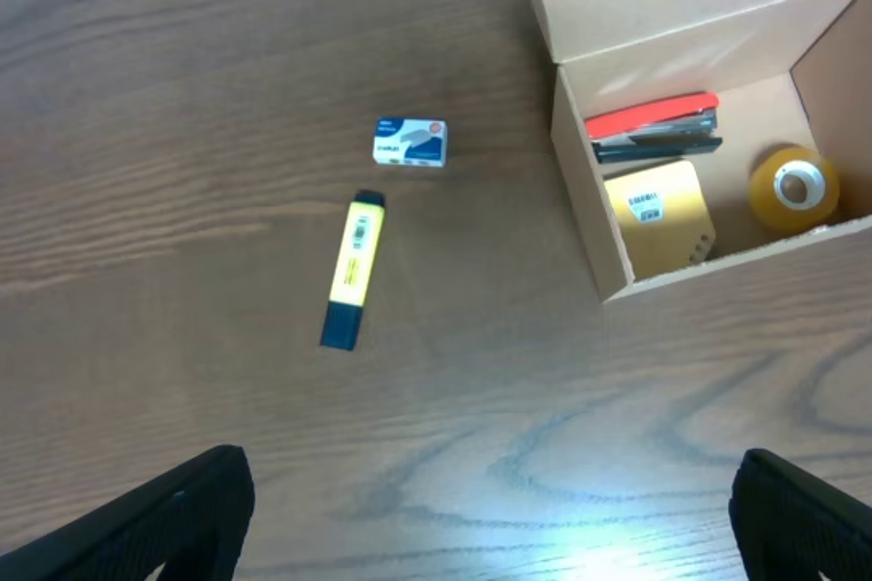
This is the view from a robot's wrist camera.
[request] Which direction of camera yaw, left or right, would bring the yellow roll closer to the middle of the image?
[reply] right
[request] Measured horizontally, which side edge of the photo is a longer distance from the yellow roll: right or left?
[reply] left
